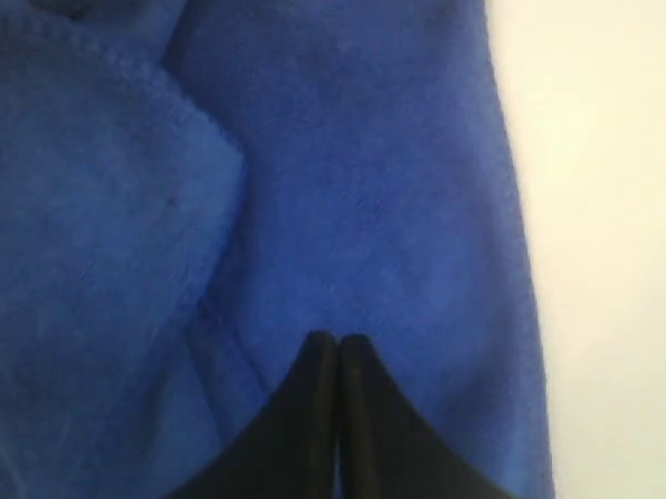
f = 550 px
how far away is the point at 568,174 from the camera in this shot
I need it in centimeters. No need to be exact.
about 16 cm

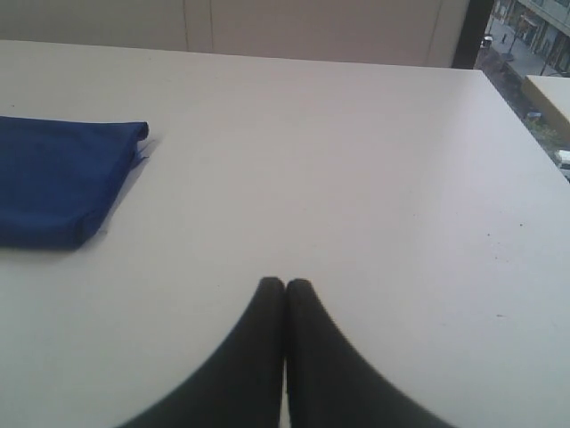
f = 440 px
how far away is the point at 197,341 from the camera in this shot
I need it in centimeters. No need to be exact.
about 28 cm

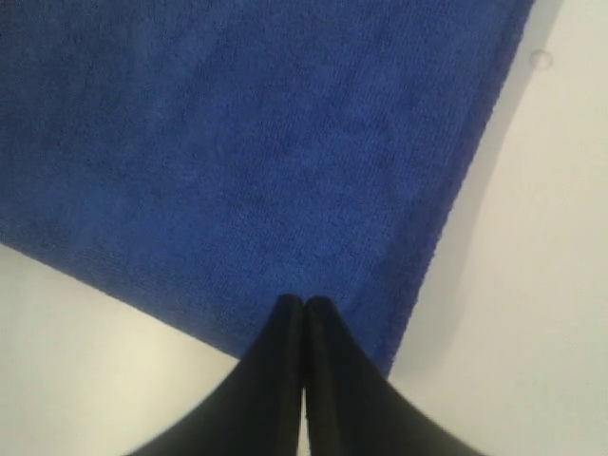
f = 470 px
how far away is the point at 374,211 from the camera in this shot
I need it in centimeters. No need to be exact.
about 15 cm

